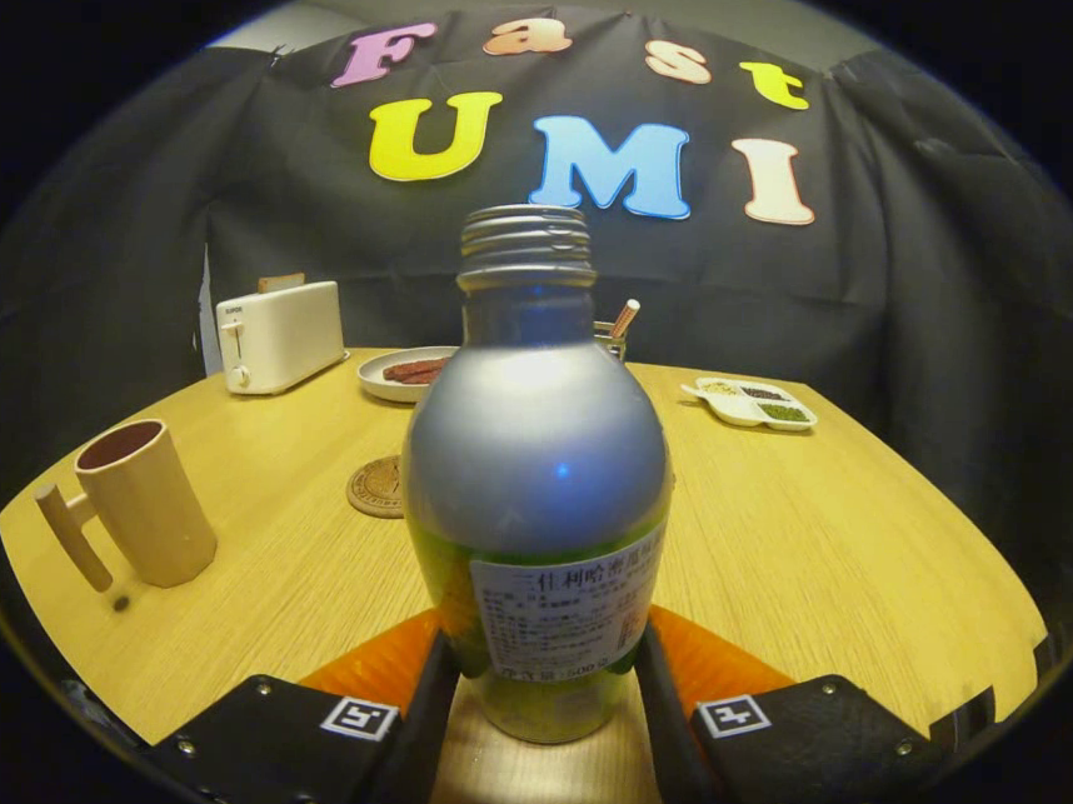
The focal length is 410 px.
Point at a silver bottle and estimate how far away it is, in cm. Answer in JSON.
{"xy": [538, 480], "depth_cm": 7.2}
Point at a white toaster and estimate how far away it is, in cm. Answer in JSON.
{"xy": [277, 324], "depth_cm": 45.7}
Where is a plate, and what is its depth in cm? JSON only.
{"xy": [388, 390], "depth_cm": 45.8}
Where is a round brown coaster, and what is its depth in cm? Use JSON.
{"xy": [377, 480], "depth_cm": 31.5}
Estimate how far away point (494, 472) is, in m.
0.07
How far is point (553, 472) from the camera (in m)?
0.07
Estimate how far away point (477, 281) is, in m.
0.07
